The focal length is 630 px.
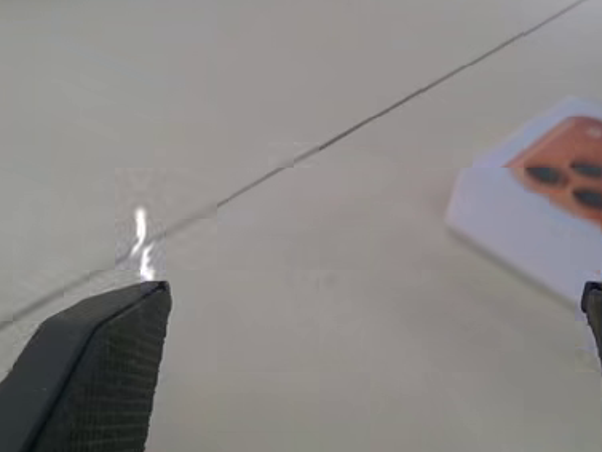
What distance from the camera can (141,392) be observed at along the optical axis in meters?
0.09

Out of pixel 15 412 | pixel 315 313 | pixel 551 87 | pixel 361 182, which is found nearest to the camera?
pixel 15 412

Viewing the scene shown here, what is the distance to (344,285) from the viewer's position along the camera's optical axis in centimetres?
21.8

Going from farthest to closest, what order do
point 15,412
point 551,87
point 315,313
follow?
point 551,87 → point 315,313 → point 15,412

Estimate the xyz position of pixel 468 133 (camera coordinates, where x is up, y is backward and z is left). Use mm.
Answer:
(45, -307, -82)

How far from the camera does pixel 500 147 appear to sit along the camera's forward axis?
0.827 feet

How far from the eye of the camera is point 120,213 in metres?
0.24

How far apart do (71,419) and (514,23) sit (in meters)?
0.43

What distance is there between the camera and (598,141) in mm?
265

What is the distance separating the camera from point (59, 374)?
67 millimetres

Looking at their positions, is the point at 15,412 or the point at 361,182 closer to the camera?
the point at 15,412

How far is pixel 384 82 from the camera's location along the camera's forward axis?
34.2 centimetres

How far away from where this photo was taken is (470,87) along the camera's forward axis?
1.135 ft

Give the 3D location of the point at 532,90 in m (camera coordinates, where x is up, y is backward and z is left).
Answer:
(0.076, -0.351, -0.130)

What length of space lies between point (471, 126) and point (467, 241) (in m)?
0.09

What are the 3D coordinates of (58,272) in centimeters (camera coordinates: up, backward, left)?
(-1.6, -21.5, 8.2)

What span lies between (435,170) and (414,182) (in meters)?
0.02

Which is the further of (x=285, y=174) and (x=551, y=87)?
(x=551, y=87)

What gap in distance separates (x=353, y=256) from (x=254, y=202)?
0.155ft

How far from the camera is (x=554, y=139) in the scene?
263mm

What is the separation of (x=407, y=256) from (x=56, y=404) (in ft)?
0.60

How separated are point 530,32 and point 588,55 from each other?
0.136 ft
